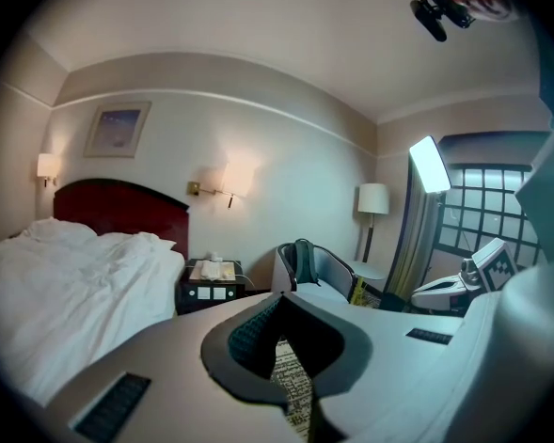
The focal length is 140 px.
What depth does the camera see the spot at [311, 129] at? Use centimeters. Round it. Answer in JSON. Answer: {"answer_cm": 157}
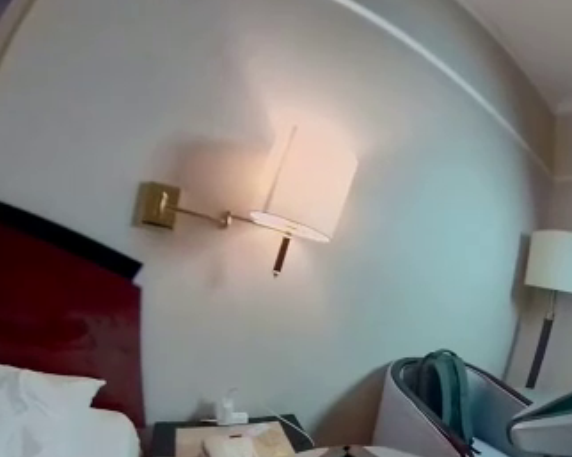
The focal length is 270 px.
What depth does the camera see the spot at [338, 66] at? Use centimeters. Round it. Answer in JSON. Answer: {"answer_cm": 103}
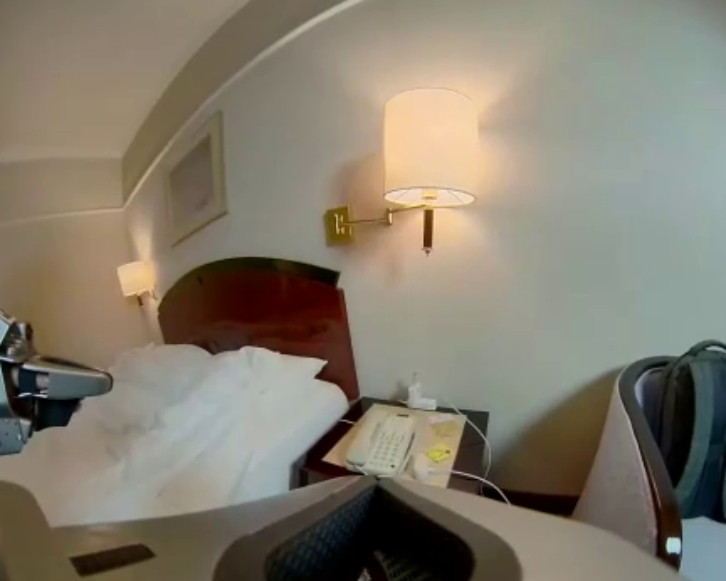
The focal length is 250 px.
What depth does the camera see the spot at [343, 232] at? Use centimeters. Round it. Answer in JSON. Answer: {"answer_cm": 96}
